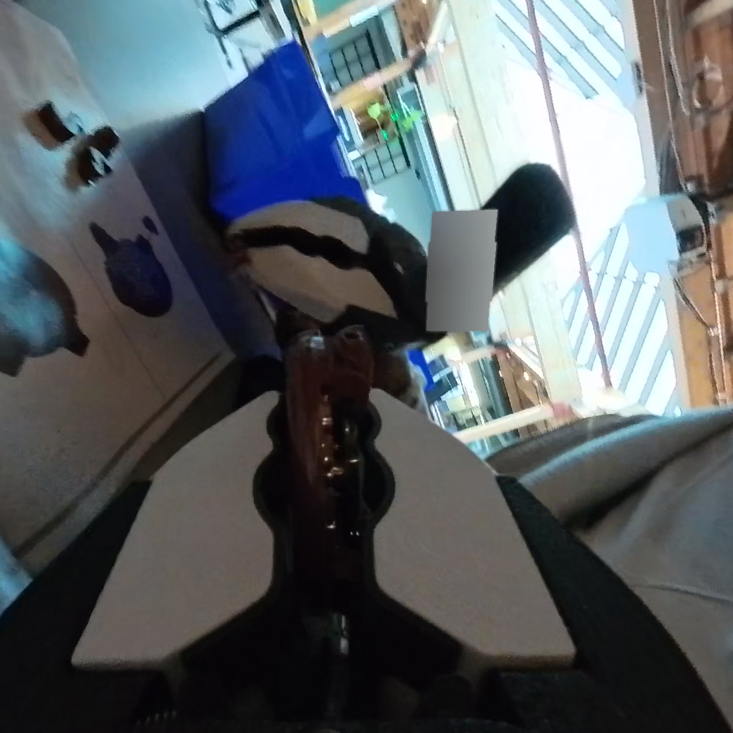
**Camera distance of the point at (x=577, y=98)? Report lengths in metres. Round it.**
The point at (x=577, y=98) sits about 5.32 m away.

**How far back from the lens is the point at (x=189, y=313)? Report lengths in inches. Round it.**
It's about 10 in away.

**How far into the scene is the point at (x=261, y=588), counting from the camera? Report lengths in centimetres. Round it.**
7 cm or so.

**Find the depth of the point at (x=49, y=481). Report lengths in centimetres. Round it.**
12 cm, roughly.

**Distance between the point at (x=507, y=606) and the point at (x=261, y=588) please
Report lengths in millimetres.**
roughly 36 mm

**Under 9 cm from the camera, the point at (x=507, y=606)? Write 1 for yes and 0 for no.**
1

